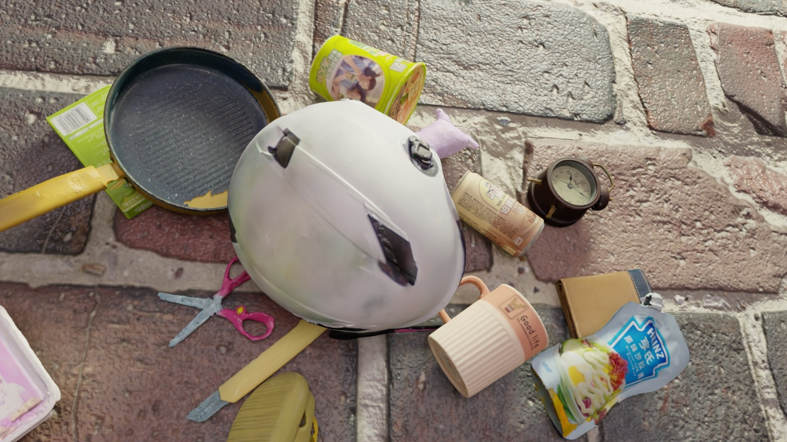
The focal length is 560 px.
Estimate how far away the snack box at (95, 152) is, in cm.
66.8
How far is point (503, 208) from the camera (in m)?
0.67
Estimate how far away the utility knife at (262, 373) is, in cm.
60.8
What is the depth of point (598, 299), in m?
0.68
